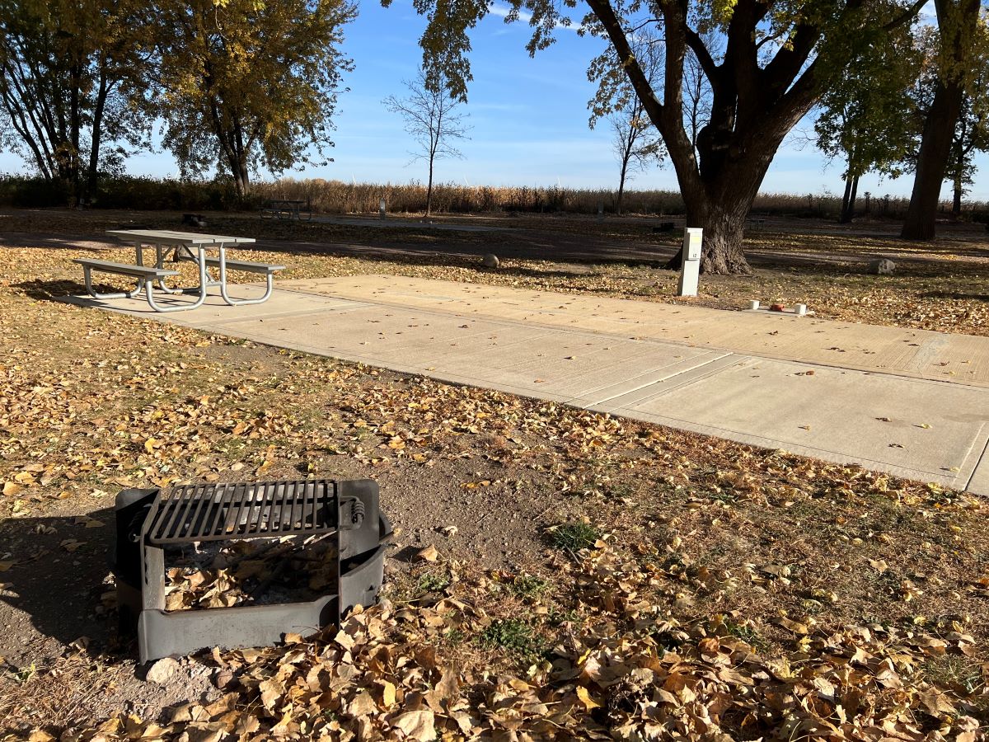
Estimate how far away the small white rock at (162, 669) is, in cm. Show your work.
Edge pixels: (148, 682), (176, 659)
Real size ≈ 12.6 cm
Apparent size = √((176 - 148)² + (682 - 659)²) = 36 px
Focal length ≈ 780 px
Distance from the camera = focal length × real size / apparent size = 780 × 12.6 / 36 = 273.0 cm
